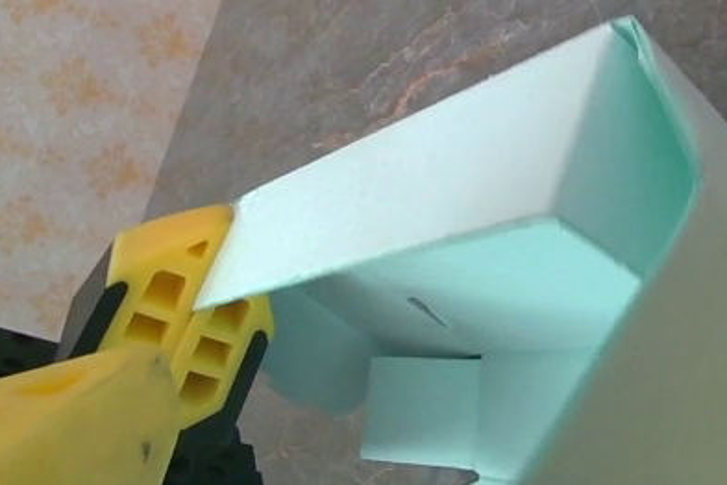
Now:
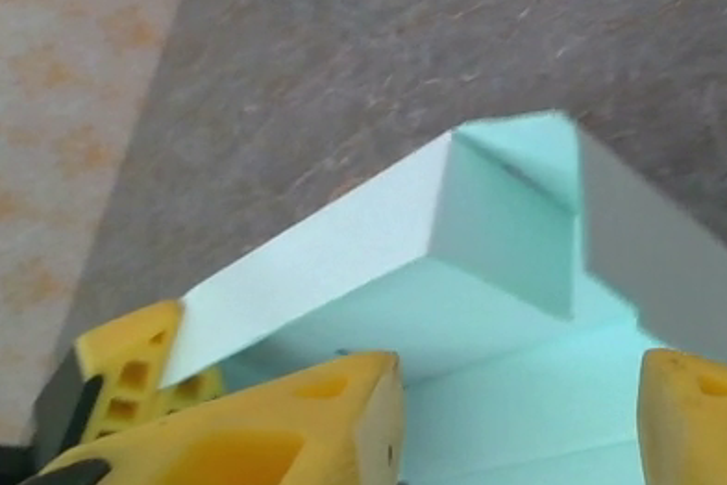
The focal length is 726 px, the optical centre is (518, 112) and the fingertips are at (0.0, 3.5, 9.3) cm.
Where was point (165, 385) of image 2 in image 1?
[200, 307]
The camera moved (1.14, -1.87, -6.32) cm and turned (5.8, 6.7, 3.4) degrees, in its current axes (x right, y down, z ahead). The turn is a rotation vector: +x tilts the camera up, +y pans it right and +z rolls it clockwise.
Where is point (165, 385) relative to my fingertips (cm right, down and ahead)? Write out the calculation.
Same point in image 1: (200, 307)
Lens distortion: small
With the camera's turn undone = (200, 307) rotated by (-5.8, -6.7, -3.4) degrees = (95, 427)
Parallax in x = 95 - 165 = -70 px
Pixels from centre = 95 - 518 = -423 px
Depth = (focal length * move right - pixels from centre * move ahead) / parallax = (726 * 1.14 - (-423) * (-6.32)) / (-70) = (827.64 - 2673.36) / (-70) = -1845.72 / (-70) = 26.4 cm
Right of the camera: about -12.9 cm
Down from the camera: about 10.0 cm
Offset = (right, down, depth) - fingertips = (-12.9, 10.0, 26.4) - (0.0, 3.5, 9.3) = (-12.9, 6.5, 17.1) cm
Would the fingertips close on that exact spot? no
